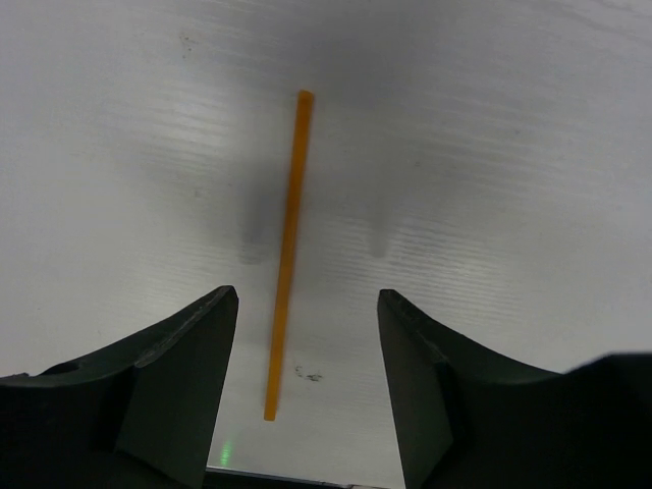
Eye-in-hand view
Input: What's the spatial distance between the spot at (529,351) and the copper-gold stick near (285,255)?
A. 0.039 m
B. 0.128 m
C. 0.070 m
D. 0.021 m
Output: B
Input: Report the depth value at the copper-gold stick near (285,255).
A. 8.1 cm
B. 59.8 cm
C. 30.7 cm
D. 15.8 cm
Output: D
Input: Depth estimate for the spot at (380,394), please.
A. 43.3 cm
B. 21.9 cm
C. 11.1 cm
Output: B
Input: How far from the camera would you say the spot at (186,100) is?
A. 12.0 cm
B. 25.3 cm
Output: A
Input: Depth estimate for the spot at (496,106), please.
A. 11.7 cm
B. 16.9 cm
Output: A
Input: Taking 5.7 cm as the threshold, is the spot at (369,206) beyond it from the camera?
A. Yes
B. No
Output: A
